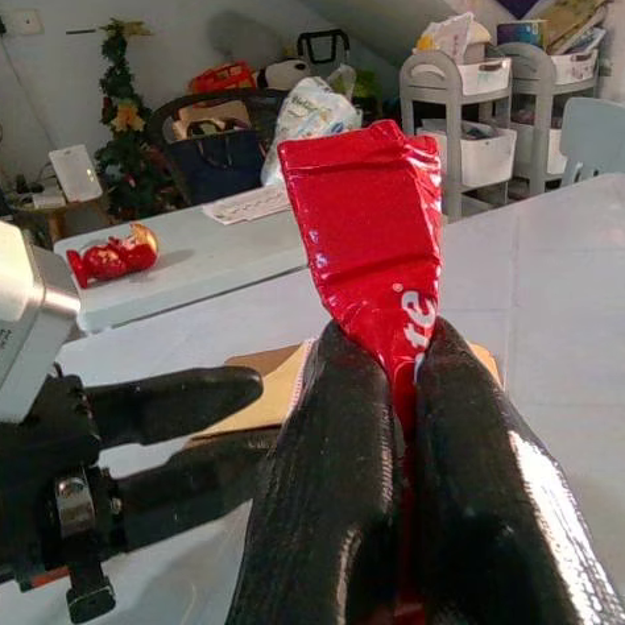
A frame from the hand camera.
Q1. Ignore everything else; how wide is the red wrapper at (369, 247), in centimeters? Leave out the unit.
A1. 2

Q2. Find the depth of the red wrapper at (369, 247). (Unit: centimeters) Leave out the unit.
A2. 9

